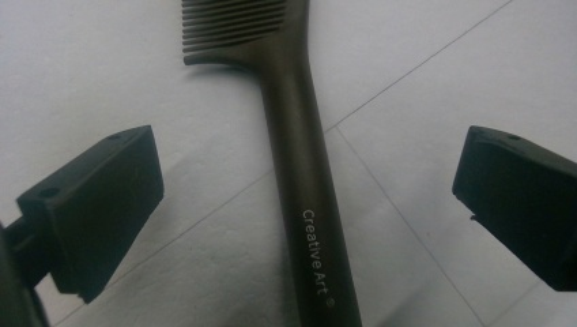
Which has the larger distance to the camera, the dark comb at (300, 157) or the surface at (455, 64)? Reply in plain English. The surface at (455, 64) is farther.
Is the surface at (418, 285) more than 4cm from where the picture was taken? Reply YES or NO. YES.
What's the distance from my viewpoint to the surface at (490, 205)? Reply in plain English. Roughly 7.5cm from the viewpoint.
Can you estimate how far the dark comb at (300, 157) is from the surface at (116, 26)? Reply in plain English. About 8.9cm apart.
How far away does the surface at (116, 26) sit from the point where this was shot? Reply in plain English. The camera is 11.4cm from the surface at (116, 26).
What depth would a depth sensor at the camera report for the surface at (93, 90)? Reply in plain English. The depth is 11.1cm.
